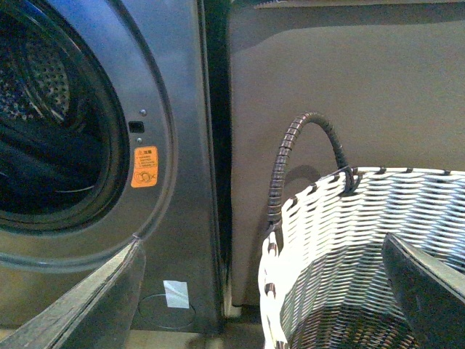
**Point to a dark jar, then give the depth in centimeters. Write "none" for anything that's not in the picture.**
none

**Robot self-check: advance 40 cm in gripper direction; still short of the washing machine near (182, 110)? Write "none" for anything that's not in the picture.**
nope

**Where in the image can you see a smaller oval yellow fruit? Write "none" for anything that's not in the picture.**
none

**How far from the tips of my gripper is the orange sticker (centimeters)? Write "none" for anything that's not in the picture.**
30.9 cm

